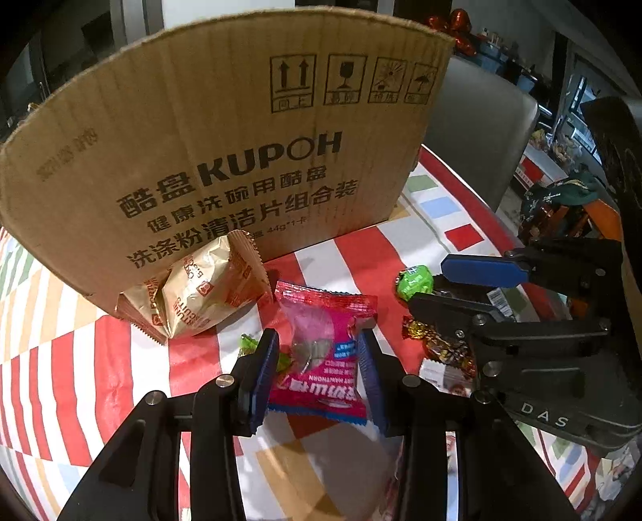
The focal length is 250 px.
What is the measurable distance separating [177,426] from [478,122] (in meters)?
0.682

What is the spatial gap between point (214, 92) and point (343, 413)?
0.143m

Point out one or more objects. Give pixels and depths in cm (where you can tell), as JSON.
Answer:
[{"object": "corrugated cardboard box", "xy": [224, 151], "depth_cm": 8.3}, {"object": "crinkly pink snack packet", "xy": [321, 345], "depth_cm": 11.3}, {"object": "striped tablecloth", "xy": [80, 320]}]

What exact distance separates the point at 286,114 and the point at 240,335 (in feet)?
0.400

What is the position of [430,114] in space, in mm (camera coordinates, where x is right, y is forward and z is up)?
(61, 104, 86)

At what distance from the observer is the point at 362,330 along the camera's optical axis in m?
0.113

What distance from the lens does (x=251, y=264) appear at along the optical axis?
118 millimetres

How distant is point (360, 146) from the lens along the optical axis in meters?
0.110

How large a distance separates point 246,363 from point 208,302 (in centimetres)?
3.3

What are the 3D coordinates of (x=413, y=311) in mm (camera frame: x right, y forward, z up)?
(53, 129, -21)

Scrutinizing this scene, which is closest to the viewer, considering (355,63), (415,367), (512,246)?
(355,63)

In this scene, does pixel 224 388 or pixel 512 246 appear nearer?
pixel 224 388

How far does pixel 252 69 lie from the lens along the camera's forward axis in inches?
2.30

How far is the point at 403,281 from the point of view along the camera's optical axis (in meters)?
0.145

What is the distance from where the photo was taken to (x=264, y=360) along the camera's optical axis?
0.093m

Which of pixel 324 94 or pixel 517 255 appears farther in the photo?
pixel 517 255

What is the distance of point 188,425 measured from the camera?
0.206 ft

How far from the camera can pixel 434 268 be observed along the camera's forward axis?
173 mm
